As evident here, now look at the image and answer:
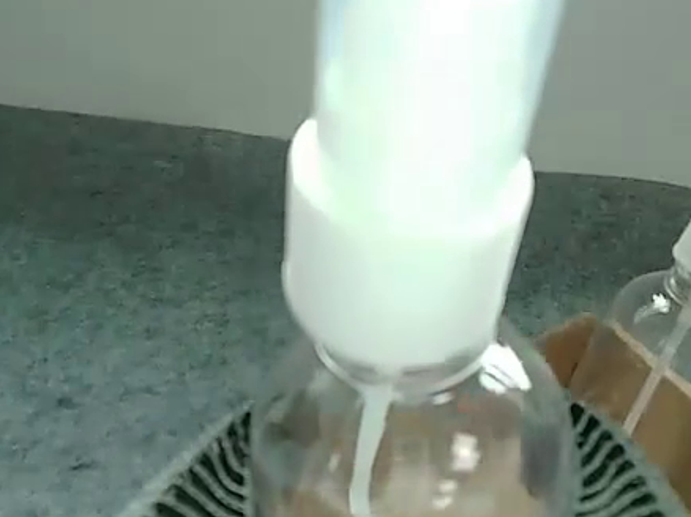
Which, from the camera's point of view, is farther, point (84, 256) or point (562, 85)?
point (562, 85)

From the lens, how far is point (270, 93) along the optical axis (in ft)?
1.234

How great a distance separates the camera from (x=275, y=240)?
330 mm

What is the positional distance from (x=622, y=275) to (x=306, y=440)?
26.8 centimetres

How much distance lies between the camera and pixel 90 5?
35.8 cm

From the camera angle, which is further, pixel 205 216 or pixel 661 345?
pixel 205 216

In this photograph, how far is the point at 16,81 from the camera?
0.390 m

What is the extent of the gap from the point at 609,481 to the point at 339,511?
0.037m

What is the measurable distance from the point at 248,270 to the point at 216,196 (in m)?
0.053

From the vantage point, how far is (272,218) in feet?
1.118

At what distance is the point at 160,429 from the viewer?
0.833 feet

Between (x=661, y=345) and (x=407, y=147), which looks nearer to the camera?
(x=407, y=147)

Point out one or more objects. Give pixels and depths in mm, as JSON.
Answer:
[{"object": "capped bottle", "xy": [410, 506], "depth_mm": 92}]

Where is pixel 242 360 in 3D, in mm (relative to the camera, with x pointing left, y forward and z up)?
(39, 278, -39)

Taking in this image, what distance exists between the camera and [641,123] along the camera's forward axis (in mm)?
361

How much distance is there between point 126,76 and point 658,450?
311 millimetres

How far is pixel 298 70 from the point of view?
0.365 m

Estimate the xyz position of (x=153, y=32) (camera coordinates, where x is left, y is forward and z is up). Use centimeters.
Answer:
(9.4, 36.3, 11.1)
